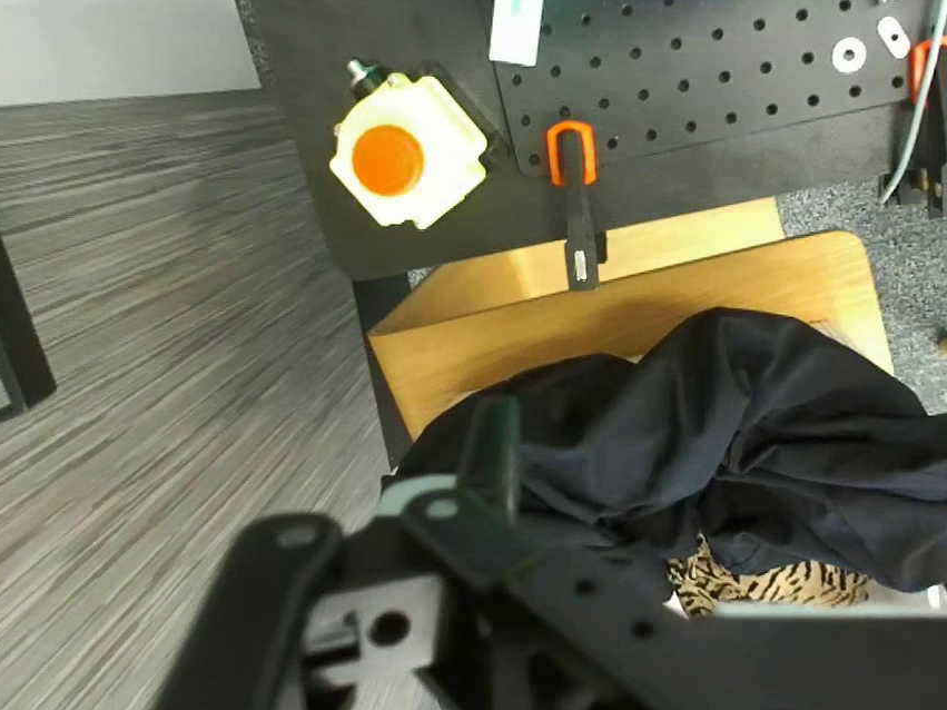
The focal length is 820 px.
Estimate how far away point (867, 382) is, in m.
0.545
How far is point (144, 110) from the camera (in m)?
0.725
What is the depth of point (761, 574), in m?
0.685
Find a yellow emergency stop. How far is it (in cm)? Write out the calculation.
Location: (410, 150)
Edges: (361, 98), (454, 206)
Size in pixels = sqrt((454 - 361)^2 + (206 - 98)^2) = 143 px
Physical size: about 8.3 cm
Distance from the camera = focal length * physical size / size in pixels = 820 * 8.3 / 143 = 47.6 cm
